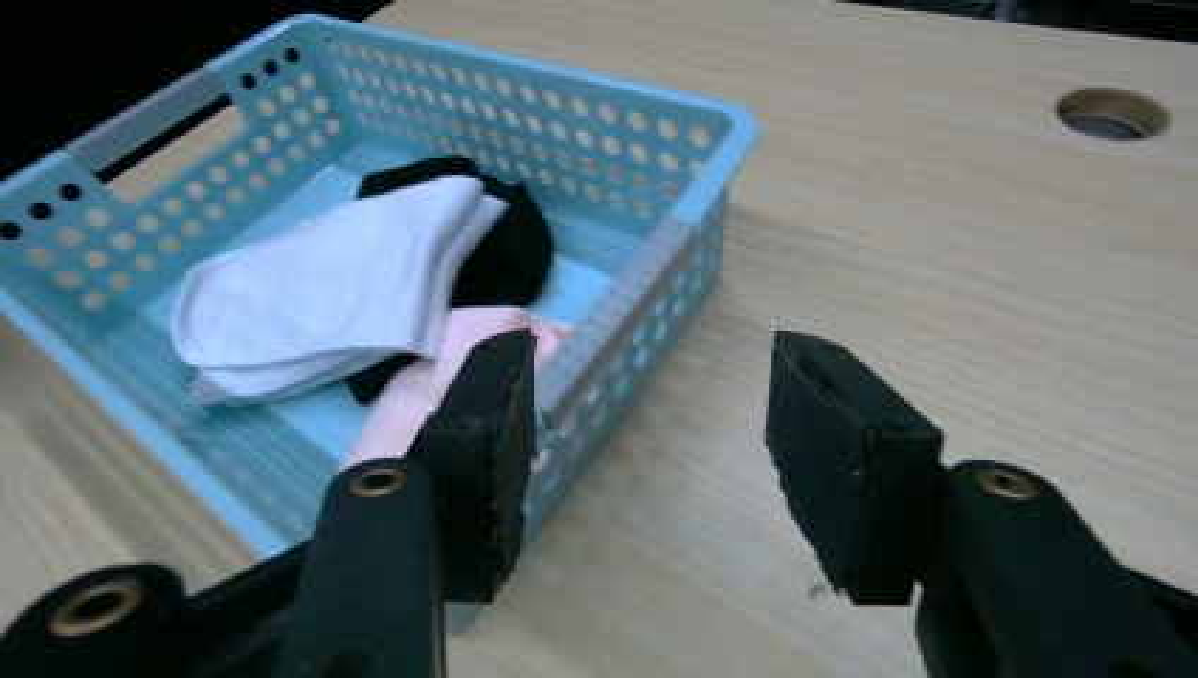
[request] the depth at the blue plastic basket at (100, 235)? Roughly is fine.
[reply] 31cm
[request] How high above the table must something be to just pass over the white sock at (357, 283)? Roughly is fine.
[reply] 5cm
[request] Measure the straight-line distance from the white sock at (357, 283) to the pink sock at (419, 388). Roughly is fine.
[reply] 6cm
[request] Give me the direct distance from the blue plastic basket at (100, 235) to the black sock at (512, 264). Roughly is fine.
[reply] 21cm
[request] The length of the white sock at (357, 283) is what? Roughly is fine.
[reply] 14cm
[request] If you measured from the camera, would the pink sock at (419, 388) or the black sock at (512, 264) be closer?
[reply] the pink sock
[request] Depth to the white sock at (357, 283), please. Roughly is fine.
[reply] 27cm
